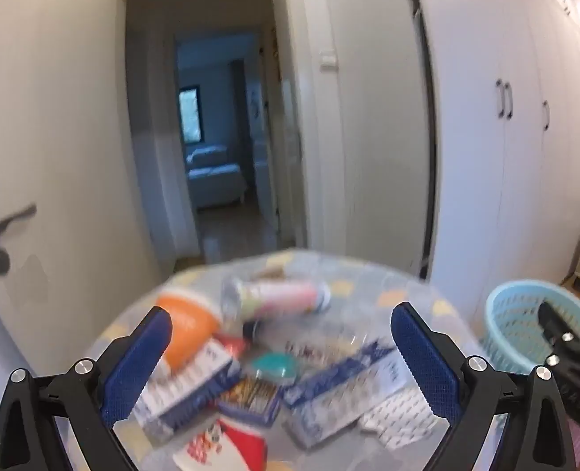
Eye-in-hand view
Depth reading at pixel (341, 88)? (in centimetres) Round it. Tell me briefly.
Around 111 cm.
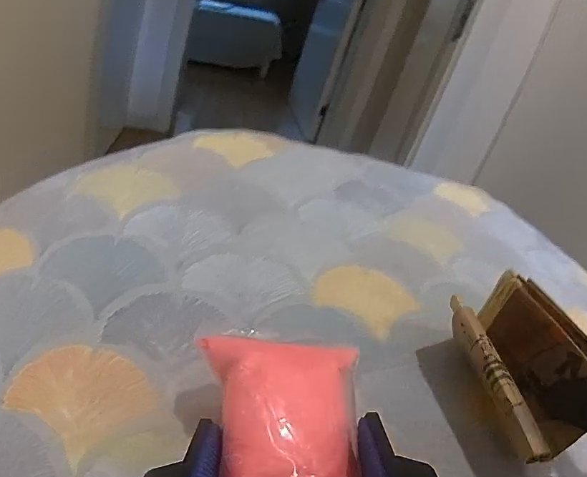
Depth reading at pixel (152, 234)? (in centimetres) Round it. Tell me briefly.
Around 21 cm.
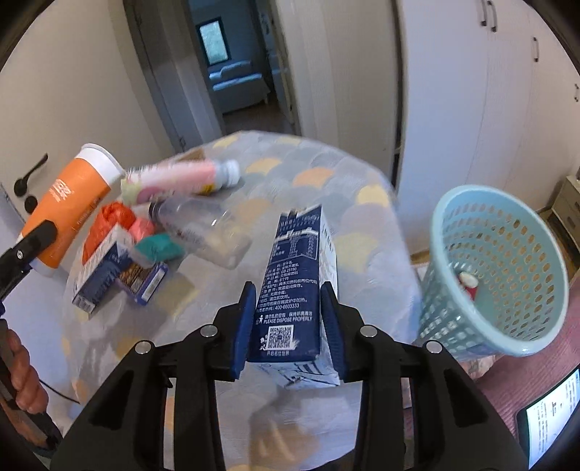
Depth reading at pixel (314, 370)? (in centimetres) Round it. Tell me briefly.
Around 10 cm.
